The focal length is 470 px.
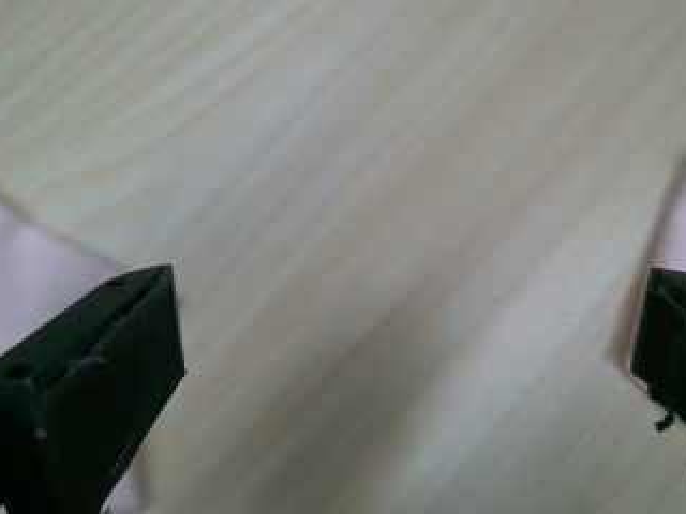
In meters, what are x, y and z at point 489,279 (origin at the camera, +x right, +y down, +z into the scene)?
(0.050, 0.008, 0.157)

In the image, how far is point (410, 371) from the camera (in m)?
0.150

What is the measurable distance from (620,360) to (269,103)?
0.150 m

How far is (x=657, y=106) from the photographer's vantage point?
172 millimetres

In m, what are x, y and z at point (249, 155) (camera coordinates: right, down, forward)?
(-0.031, -0.034, 0.159)

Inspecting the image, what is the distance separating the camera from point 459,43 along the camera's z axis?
6.74 inches

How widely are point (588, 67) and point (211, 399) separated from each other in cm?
18.0

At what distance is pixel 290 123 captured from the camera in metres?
0.162

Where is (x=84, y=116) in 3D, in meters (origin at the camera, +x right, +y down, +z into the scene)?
(-0.085, -0.047, 0.157)

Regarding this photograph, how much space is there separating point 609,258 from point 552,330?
35 millimetres

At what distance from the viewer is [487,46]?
172 mm

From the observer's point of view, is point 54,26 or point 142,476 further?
point 54,26

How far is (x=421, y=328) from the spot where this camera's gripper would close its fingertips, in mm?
44

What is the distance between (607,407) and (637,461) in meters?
0.020

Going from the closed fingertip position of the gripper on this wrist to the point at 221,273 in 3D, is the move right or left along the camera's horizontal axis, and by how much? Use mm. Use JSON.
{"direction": "left", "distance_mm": 54}

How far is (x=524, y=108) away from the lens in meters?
0.168

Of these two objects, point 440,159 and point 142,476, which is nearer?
point 142,476

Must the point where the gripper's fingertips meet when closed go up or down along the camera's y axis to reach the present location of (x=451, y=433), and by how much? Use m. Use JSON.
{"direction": "down", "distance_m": 0.049}

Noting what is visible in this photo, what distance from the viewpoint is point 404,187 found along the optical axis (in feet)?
0.526

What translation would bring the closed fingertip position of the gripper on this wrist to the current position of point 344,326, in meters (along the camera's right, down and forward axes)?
(-0.014, 0.015, 0.038)

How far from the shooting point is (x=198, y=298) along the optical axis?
0.150 m

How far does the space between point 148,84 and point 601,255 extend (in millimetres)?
168

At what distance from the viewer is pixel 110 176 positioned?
0.155m

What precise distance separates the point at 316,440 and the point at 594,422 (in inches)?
3.64
